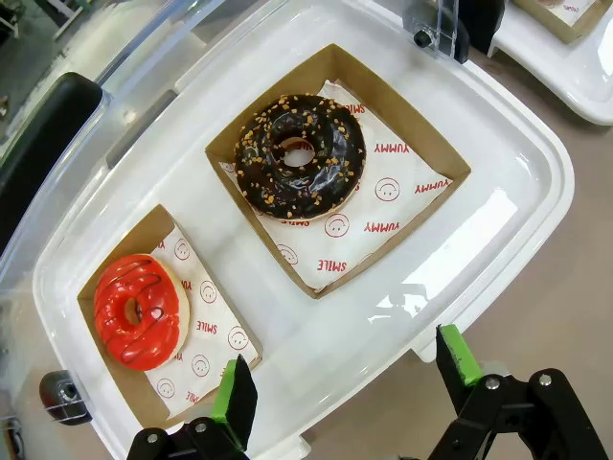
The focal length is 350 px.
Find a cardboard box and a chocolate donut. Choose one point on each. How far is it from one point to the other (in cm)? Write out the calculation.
Cardboard box: at (332, 64), depth ≈ 24.2 cm
Chocolate donut: at (285, 192), depth ≈ 22.4 cm
Offset in the image plane ≈ 10.7 cm
Depth offset = 24.2 − 22.4 = 1.8 cm
Total distance = √(offset in the image plane² + depth offset²) = √(10.7² + 1.8²) = 10.9 cm
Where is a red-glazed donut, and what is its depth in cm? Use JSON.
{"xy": [144, 345], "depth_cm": 24.0}
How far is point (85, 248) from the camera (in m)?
0.293
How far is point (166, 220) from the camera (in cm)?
26.1
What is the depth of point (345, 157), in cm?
22.1
